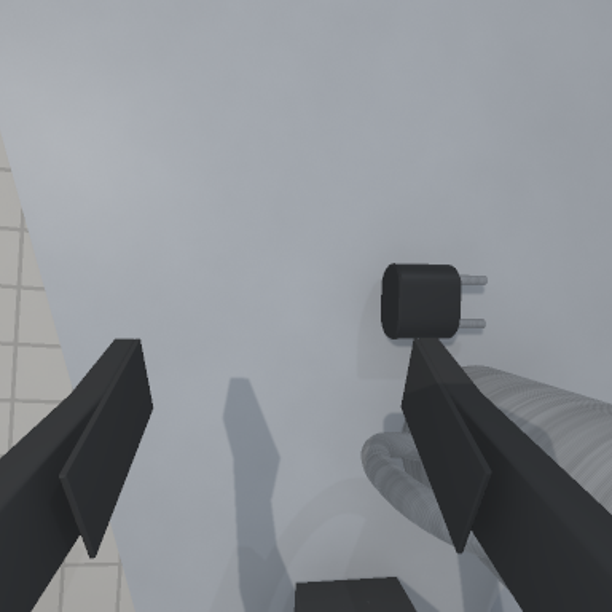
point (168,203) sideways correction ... left by 45 mm
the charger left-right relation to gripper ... right
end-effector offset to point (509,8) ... right by 107 mm, up by 100 mm, forward by 137 mm
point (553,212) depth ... 194 mm
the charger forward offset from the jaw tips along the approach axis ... 55 mm
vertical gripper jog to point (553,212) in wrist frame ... up by 16 mm
